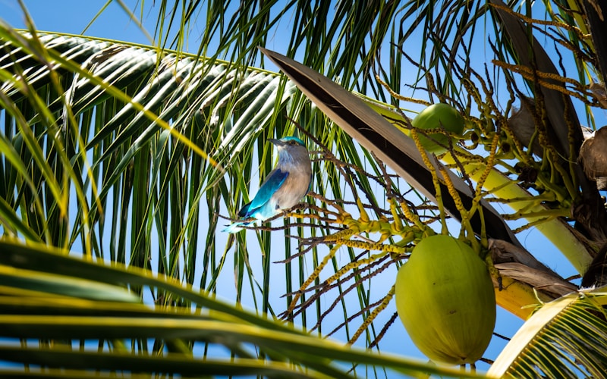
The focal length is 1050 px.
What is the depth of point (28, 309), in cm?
112.1
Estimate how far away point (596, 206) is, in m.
2.29
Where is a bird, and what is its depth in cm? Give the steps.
Location: (279, 184)
Edges: (231, 233), (305, 145)
Size in the image = √((305 - 231)² + (233 - 145)²) = 115 px
Real size ≈ 25.8 cm
Depth = focal length × real size / size in the image = 1050 × 25.8 / 115 = 235.6 cm
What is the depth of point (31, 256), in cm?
114.3
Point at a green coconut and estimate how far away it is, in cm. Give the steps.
Location: (446, 300)
Edges: (431, 236), (461, 364)
Size in the image = √((461 - 431)² + (364 - 236)²) = 131 px
Real size ≈ 23.2 cm
Depth = focal length × real size / size in the image = 1050 × 23.2 / 131 = 186.0 cm
